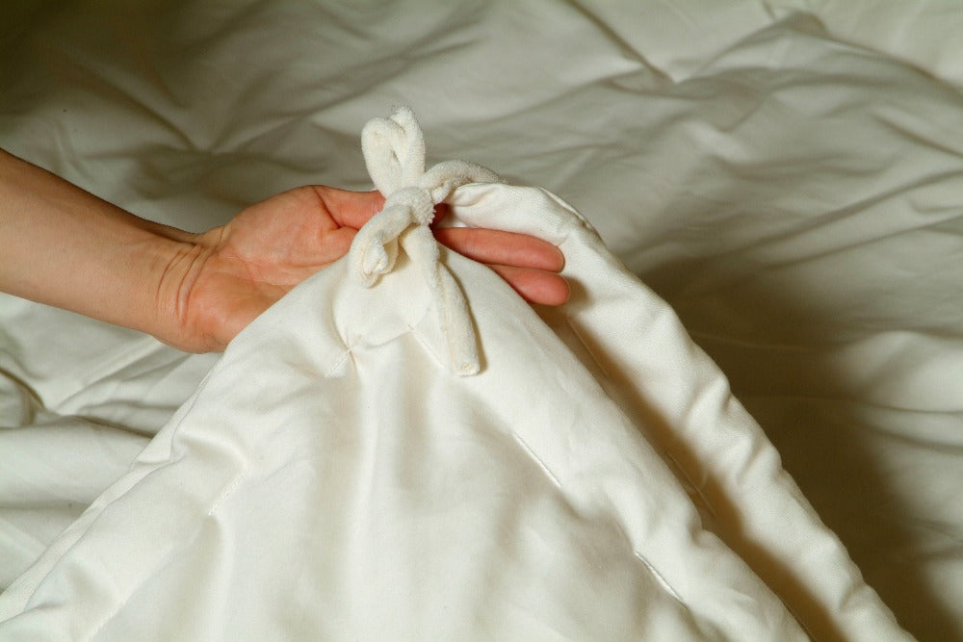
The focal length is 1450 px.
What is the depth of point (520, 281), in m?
0.64
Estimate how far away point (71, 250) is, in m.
0.81
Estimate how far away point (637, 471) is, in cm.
58.7
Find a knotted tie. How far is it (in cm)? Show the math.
Pixel: (414, 220)
Edge pixels: (387, 118), (456, 372)
Size in the image = √((456 - 387)² + (372 - 118)²) = 263 px
Physical size ≈ 11.5 cm
Distance from the camera = focal length · physical size / size in the image = 1450 · 11.5 / 263 = 63.4 cm
